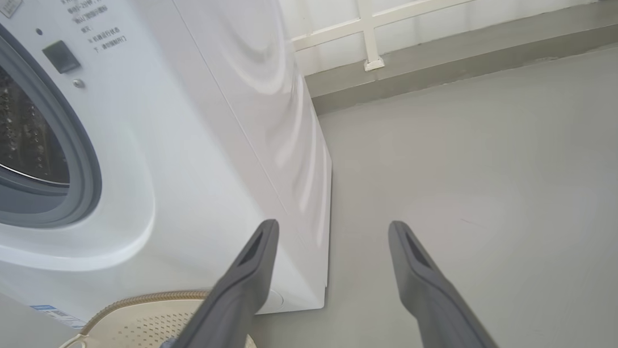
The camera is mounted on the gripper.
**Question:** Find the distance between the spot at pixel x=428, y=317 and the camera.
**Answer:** Approx. 0.069 m

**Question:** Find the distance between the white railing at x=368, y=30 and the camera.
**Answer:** Approx. 1.052 m

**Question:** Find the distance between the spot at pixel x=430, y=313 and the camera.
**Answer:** Approx. 0.068 m

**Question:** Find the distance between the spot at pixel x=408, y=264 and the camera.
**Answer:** Approx. 0.082 m

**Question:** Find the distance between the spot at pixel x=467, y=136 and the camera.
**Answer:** Approx. 0.728 m

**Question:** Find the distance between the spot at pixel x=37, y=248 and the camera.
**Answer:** Approx. 0.427 m

